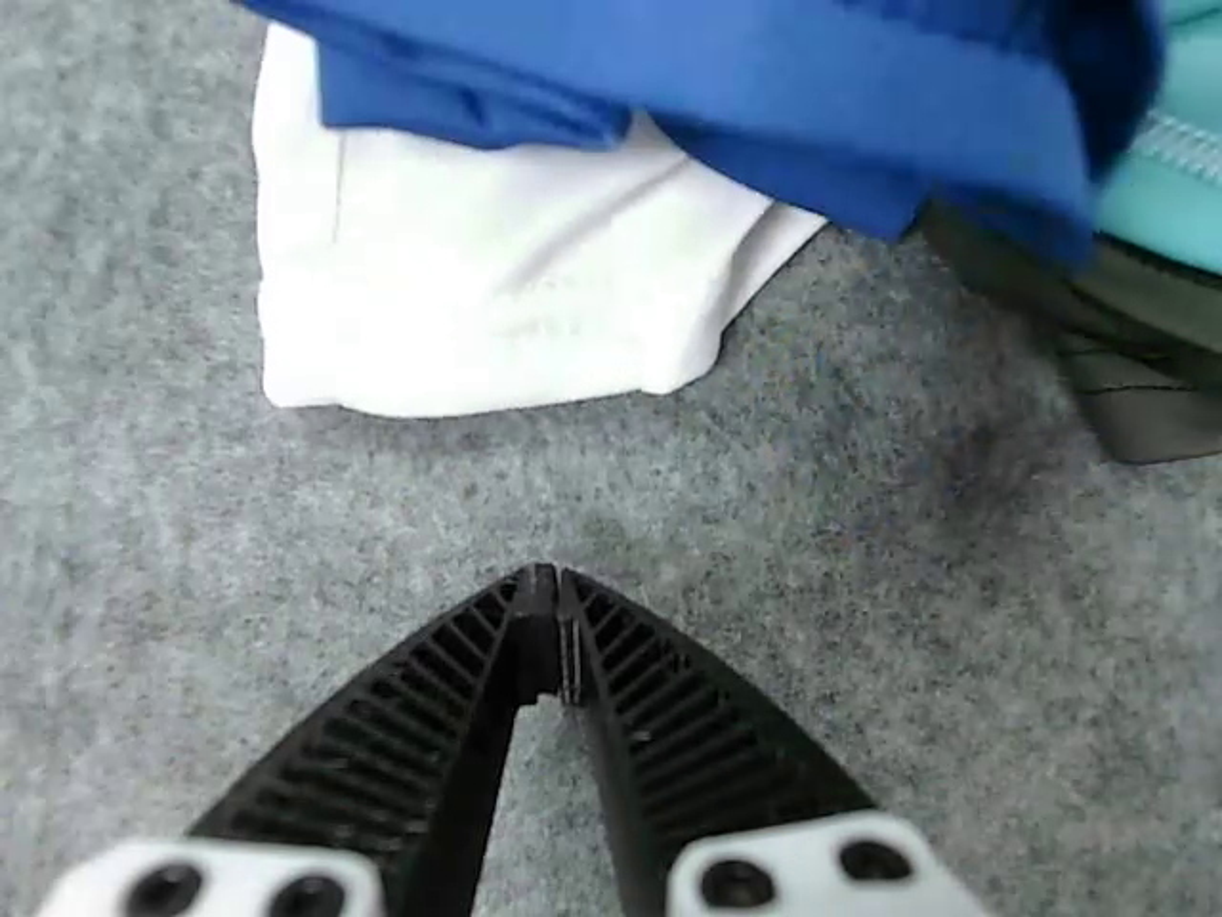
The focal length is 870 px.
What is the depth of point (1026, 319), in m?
0.138
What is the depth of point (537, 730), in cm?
13.4
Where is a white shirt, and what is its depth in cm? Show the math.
Position in the image: (499, 287)
Opposite edges: (259, 210), (724, 328)
Span in the image = sqrt((724 - 259)**2 + (328 - 210)**2) = 480 px
Actual span ~ 7.5 cm
Depth = focal length * actual span / span in the image = 870 * 7.5 / 480 = 13.6 cm
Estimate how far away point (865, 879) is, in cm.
7.1
